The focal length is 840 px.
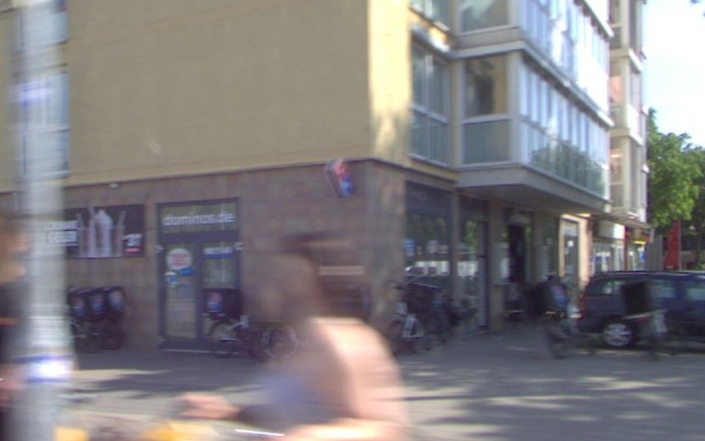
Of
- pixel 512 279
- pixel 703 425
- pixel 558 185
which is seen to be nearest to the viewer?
pixel 703 425

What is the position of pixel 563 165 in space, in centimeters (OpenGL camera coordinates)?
(510, 126, -2167)

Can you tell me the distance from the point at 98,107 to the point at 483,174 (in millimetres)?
8088

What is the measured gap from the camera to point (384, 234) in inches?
586

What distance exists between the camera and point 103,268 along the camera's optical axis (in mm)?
16726

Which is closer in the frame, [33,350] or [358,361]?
[358,361]

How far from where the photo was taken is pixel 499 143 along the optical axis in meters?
18.2

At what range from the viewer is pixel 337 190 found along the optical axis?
14.2m

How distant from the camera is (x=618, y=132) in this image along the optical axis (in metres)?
33.2

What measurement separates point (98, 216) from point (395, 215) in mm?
6111

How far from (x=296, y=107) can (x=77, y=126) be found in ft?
16.6

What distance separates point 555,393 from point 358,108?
5.99 m

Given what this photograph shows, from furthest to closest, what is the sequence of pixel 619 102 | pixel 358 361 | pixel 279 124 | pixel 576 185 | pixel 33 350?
1. pixel 619 102
2. pixel 576 185
3. pixel 279 124
4. pixel 33 350
5. pixel 358 361

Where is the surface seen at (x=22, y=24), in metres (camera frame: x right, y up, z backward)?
(-1.08, 0.62, -2.70)

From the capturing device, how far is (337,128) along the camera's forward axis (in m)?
14.5

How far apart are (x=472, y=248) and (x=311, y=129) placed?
6.66 metres

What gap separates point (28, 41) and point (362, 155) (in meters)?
11.7

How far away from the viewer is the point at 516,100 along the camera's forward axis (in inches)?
710

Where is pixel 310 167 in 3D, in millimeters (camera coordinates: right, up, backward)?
(-755, 897, -14828)

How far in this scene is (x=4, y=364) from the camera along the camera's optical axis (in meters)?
3.15

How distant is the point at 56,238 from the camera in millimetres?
2726

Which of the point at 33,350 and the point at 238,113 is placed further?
the point at 238,113

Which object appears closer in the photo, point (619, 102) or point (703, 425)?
point (703, 425)
